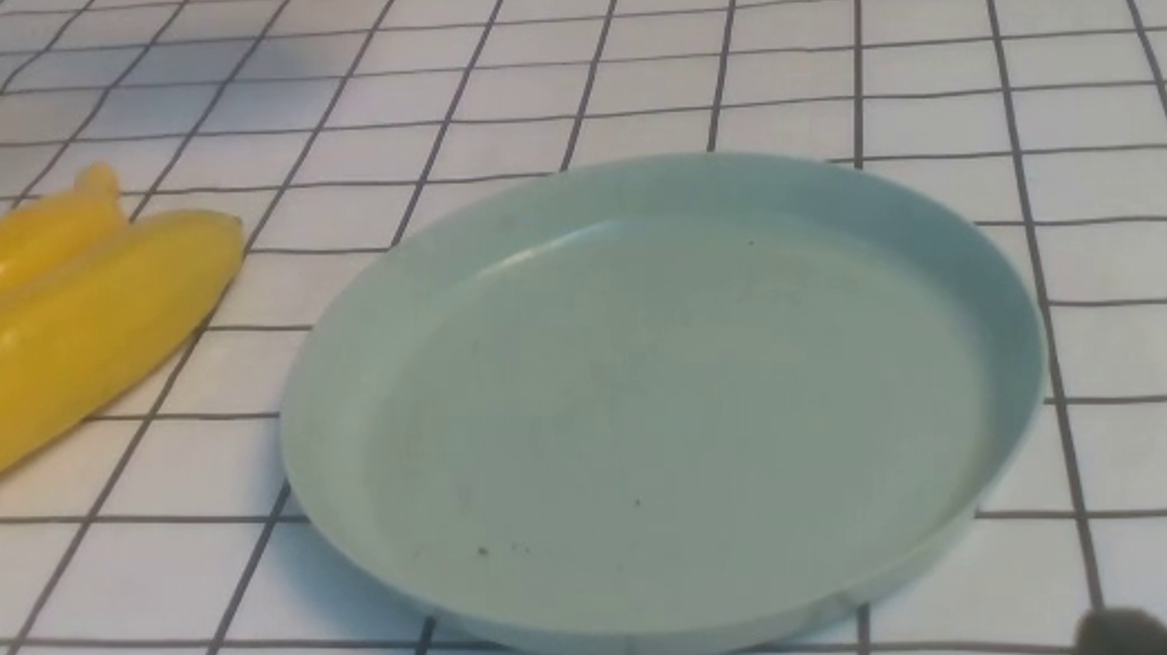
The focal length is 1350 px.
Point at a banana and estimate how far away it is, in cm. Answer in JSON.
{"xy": [79, 334], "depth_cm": 36.4}
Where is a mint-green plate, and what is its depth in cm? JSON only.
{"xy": [656, 410], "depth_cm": 35.1}
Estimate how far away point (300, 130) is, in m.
0.497
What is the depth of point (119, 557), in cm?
33.8
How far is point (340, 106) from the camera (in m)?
0.508
